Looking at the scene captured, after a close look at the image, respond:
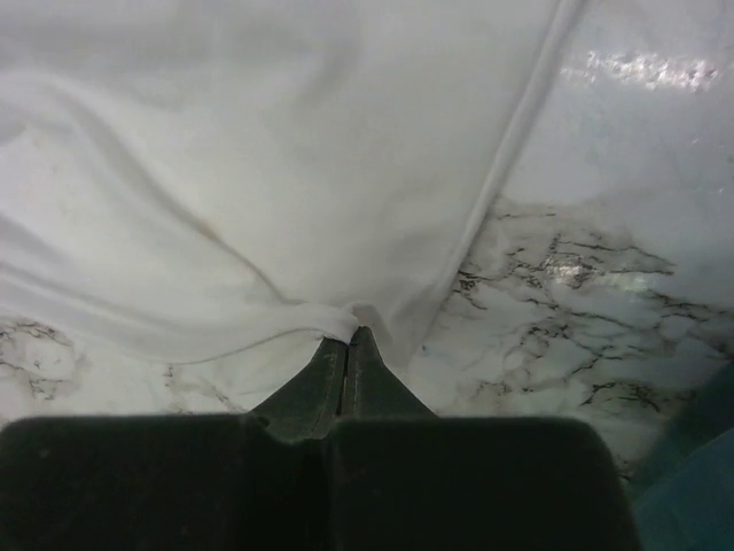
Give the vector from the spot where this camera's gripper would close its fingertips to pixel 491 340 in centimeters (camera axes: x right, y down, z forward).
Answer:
(5.3, 0.4, 2.4)

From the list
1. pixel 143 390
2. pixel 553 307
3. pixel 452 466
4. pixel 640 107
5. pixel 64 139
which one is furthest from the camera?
pixel 143 390

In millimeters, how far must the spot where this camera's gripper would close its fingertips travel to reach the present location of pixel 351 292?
35

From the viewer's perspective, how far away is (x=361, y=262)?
175 mm

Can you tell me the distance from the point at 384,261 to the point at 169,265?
100mm

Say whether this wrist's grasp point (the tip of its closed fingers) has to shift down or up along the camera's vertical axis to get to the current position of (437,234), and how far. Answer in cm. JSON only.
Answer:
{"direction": "up", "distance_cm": 3.5}

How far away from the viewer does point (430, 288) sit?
6.70 inches

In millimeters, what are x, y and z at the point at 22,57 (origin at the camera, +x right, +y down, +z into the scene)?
(-143, -90, 183)

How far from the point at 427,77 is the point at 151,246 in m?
0.138

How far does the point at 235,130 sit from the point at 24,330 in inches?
6.95

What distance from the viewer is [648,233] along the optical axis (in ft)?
0.477

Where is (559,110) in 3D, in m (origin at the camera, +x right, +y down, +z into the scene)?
(0.059, -0.053, 0.140)

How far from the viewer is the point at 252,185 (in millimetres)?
178

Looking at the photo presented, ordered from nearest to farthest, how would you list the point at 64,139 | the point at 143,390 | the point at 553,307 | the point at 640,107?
1. the point at 640,107
2. the point at 553,307
3. the point at 64,139
4. the point at 143,390

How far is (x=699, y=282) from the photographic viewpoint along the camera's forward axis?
0.480 ft

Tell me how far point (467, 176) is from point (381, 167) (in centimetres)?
3.0

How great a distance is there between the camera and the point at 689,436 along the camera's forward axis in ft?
0.530

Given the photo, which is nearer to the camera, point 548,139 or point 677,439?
point 548,139

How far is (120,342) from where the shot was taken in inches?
8.86

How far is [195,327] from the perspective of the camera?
20.9cm

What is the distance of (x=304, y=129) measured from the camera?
0.163m

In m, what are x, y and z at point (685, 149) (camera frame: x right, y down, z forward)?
(0.096, -0.039, 0.135)

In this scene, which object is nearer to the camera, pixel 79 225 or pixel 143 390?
pixel 79 225

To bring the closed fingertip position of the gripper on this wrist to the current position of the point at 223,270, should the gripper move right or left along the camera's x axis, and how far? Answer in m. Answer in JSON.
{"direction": "left", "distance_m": 0.058}

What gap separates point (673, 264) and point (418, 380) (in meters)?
0.102

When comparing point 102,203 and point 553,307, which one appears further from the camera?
point 102,203

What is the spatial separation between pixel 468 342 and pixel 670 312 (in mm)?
70
